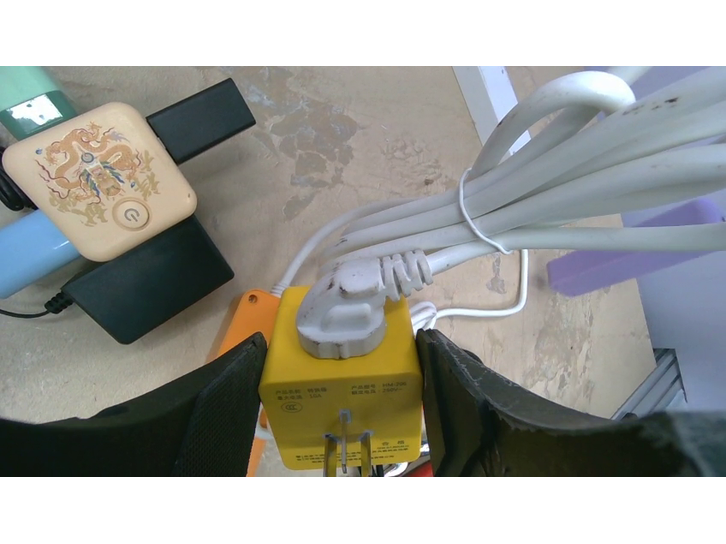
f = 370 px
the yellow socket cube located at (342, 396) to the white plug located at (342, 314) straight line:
2.9 centimetres
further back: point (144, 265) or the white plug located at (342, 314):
point (144, 265)
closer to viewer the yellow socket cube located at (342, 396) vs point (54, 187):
the yellow socket cube located at (342, 396)
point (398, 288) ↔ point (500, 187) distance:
4.3 centimetres
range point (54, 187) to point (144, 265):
5.3 centimetres
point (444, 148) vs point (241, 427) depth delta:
28.0 centimetres
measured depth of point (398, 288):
11.8 centimetres
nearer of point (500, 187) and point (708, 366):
point (500, 187)
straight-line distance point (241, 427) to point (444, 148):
35.5 centimetres
